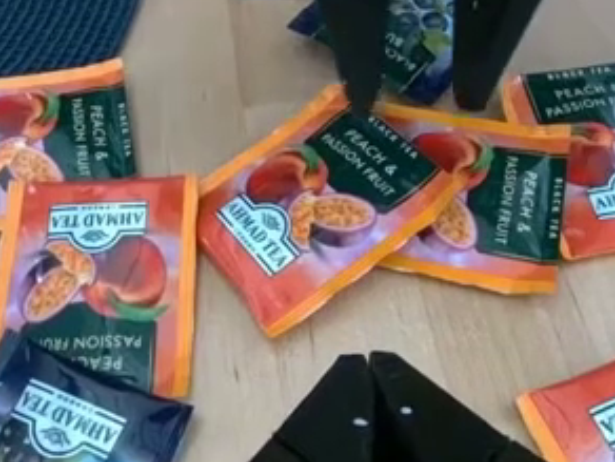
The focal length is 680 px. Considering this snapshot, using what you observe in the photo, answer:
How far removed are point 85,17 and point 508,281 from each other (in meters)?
0.196

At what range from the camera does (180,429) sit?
18.6 centimetres

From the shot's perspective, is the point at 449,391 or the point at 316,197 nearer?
the point at 449,391

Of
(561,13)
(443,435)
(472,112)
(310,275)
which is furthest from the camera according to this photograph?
(561,13)

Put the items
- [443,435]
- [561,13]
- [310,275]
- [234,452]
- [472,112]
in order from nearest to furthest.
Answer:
[443,435] < [234,452] < [310,275] < [472,112] < [561,13]

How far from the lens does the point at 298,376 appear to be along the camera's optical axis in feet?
0.651

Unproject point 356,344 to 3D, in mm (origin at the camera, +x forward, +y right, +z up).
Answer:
(204, 15, -34)

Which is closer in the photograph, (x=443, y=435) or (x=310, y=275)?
(x=443, y=435)

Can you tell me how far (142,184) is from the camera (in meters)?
0.227

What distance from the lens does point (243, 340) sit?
0.671 feet

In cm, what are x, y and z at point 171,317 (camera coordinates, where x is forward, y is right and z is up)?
(20.6, -4.1, -2.6)

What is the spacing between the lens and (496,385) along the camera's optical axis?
0.196 metres

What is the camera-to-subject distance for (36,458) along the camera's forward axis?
18.0 centimetres

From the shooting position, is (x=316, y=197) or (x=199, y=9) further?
(x=199, y=9)

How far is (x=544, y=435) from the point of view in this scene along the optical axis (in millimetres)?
185

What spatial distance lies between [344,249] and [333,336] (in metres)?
0.027

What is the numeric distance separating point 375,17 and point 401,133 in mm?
55

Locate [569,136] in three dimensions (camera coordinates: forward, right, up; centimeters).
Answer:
(23.9, 9.0, 3.2)

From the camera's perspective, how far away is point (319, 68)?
266 mm

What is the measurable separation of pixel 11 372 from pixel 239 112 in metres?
0.120

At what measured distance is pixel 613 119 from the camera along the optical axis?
0.796ft

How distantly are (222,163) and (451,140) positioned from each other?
0.080 meters

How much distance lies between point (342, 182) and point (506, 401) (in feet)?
0.276
